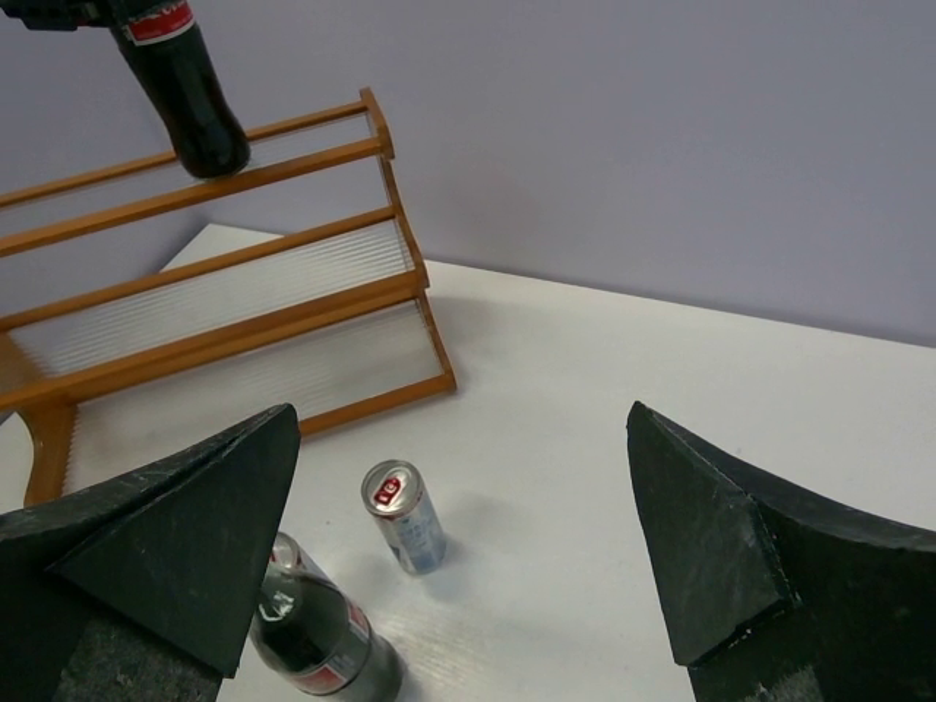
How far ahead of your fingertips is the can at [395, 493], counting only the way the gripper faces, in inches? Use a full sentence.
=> Along the tool axis, the can at [395, 493] sits beyond the tool tip by 5.1 in.
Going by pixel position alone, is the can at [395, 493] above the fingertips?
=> No.
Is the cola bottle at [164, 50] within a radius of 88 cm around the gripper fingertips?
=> Yes.
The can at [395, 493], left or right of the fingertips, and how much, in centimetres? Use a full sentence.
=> Lining my fingers up with the can at [395, 493] takes a sideways move of 6.5 cm left.
